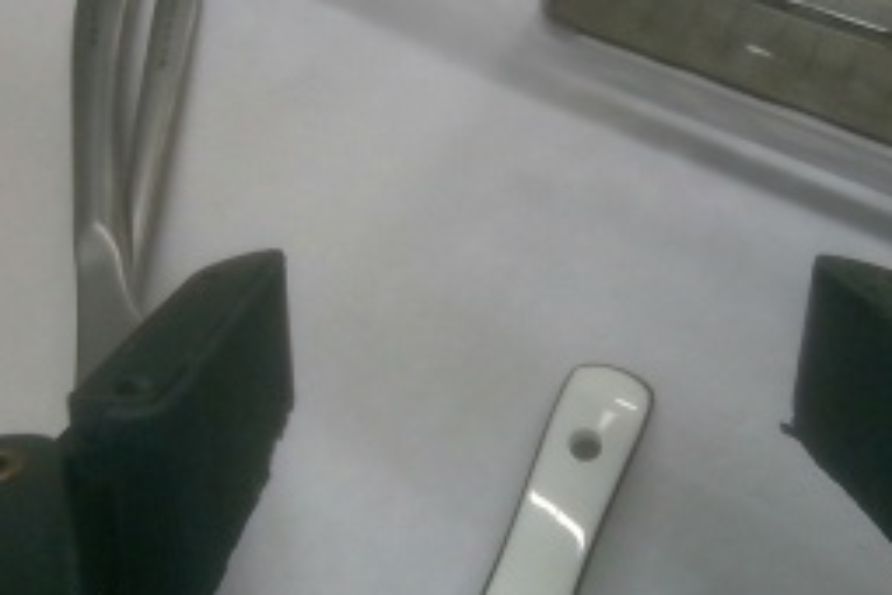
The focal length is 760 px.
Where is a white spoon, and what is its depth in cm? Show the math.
Location: (547, 523)
Opposite edges: (520, 510), (591, 539)
Apparent size = √((591 - 520)² + (539 - 510)²) = 77 px
Real size ≈ 1.4 cm
Depth = focal length × real size / apparent size = 760 × 1.4 / 77 = 13.8 cm
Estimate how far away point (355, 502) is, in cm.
14.8
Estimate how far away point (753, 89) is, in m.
0.181
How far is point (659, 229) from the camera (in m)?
0.171
